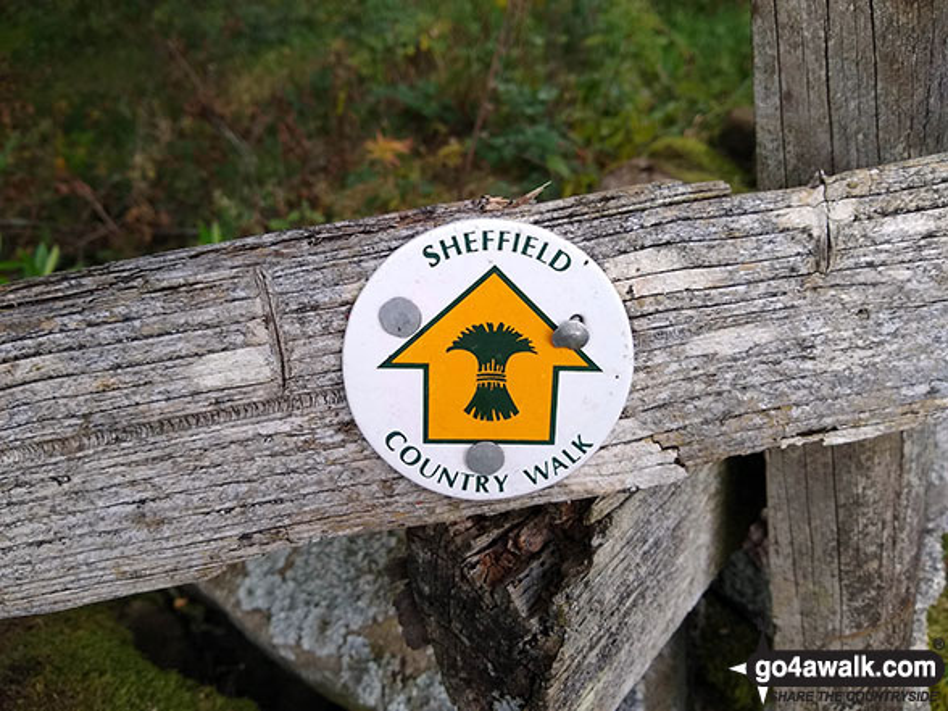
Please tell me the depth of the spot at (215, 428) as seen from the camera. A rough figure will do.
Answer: ~26 cm
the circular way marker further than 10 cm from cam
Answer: yep
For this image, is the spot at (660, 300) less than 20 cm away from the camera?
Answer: nope
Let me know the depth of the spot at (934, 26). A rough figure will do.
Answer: ~29 cm
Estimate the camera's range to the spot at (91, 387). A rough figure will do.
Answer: ~26 cm
